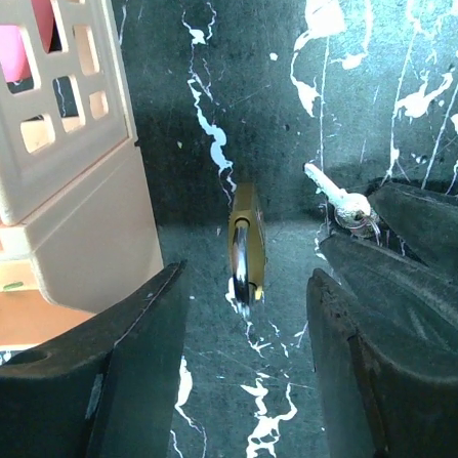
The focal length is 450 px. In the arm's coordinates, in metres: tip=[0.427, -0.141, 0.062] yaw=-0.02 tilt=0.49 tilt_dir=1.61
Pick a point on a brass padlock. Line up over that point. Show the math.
Brass padlock: pixel (246, 248)
Spot straight below the gripper: (245, 264)
Error right in the image ≈ 0.000 m
Error up in the image ≈ 0.006 m
Image right, in the arm's axes = (cos(yaw), sin(yaw)) = (cos(-0.02), sin(-0.02)) = (1.000, -0.020)
Image up, in the arm's axes = (-sin(yaw), cos(yaw)) = (0.020, 1.000)
Move = error right * image right + error up * image up = 0.000 * (1.000, -0.020) + 0.006 * (0.020, 1.000) = (0.000, 0.006) m
Goal = tip + move = (0.427, -0.141) + (0.000, 0.006) = (0.427, -0.135) m
Length of the move = sqrt(0.000^2 + 0.006^2) = 0.006 m
Lined up to begin with (within 0.02 m)? 0.006 < 0.02, so yes
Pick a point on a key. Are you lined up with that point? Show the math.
Key: pixel (355, 214)
Spot straight below the gripper: (245, 264)
Error right in the image ≈ 0.044 m
Error up in the image ≈ 0.005 m
Image right, in the arm's axes = (cos(yaw), sin(yaw)) = (cos(-0.02), sin(-0.02)) = (1.000, -0.020)
Image up, in the arm's axes = (-sin(yaw), cos(yaw)) = (0.020, 1.000)
Move = error right * image right + error up * image up = 0.044 * (1.000, -0.020) + 0.005 * (0.020, 1.000) = (0.044, 0.004) m
Goal = tip + move = (0.427, -0.141) + (0.044, 0.004) = (0.471, -0.137) m
Length of the move = sqrt(0.044^2 + 0.004^2) = 0.044 m
Lined up (within 0.02 m)? 0.044 >= 0.02, so no
